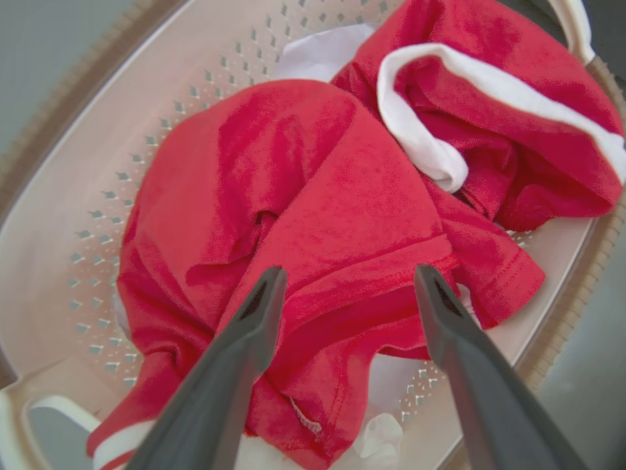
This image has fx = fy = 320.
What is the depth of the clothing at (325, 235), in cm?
14.6
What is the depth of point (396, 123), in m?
0.154
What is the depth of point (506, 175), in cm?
16.7
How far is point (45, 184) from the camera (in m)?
0.143
